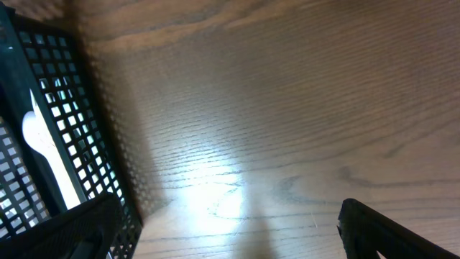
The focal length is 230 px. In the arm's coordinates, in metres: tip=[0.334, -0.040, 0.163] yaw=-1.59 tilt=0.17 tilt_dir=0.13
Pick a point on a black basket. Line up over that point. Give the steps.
Black basket: pixel (44, 71)
Going straight down, the gripper lands at: (232, 118)
Error right in the picture ≈ -0.155 m
Error up in the picture ≈ 0.053 m
Picture right, in the arm's axes = (cos(yaw), sin(yaw)) = (cos(-1.59), sin(-1.59)) = (-0.019, -1.000)
Picture up, in the arm's axes = (-sin(yaw), cos(yaw)) = (1.000, -0.019)
Move = error right × picture right + error up × picture up = -0.155 × (-0.019, -1.000) + 0.053 × (1.000, -0.019) = (0.056, 0.154) m
Goal = tip + move = (0.334, -0.040) + (0.056, 0.154) = (0.390, 0.114) m
Length of the move = √(0.056² + 0.154²) = 0.164 m
Lined up already (within 0.02 m)? 0.164 ≥ 0.02, so no
